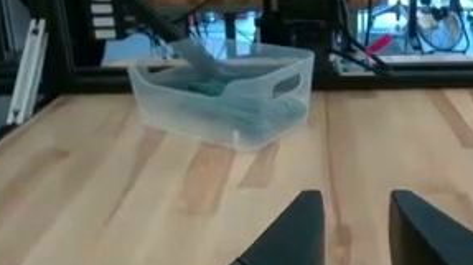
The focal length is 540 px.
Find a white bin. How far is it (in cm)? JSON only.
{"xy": [238, 117], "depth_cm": 56.6}
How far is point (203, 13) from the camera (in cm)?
179.1
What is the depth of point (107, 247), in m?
0.412
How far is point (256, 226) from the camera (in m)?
0.439
